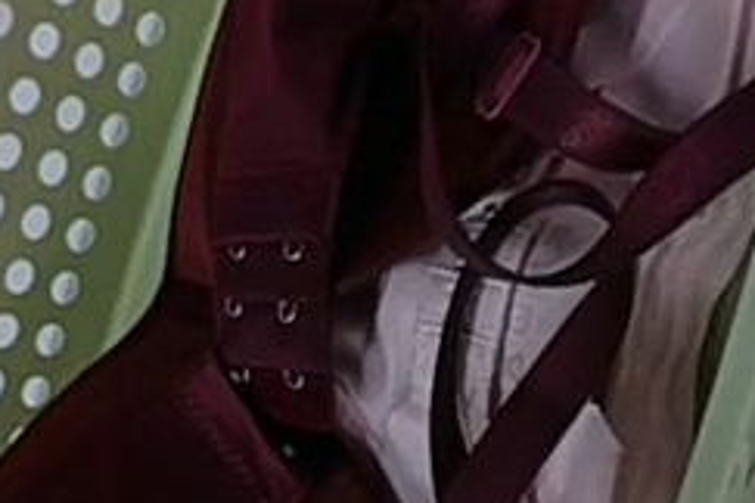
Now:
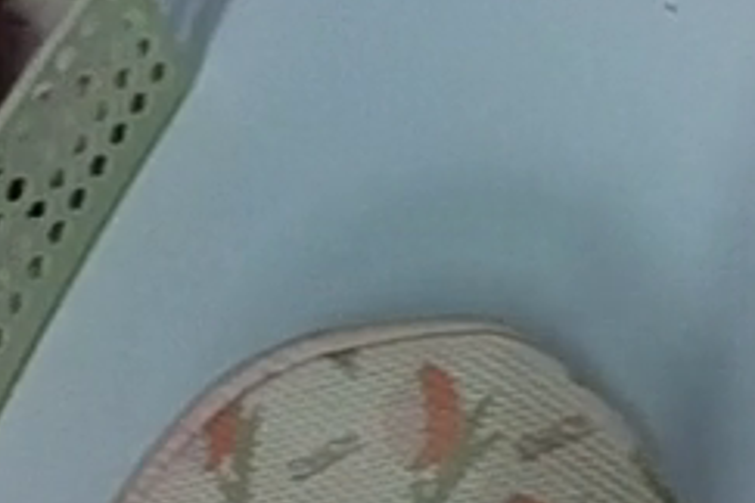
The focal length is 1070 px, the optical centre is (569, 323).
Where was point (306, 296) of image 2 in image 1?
out of view
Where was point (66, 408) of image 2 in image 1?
hidden
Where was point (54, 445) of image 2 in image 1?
hidden
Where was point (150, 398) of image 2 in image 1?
hidden
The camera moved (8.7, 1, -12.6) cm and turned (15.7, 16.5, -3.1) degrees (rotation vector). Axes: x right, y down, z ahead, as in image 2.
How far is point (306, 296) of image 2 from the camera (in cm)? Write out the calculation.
Match in image 1: out of view, so can't triangulate
Depth by eye: about 36.0 cm
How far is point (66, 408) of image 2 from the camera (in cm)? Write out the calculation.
Match in image 1: hidden, so can't triangulate
Depth by eye: about 35.2 cm
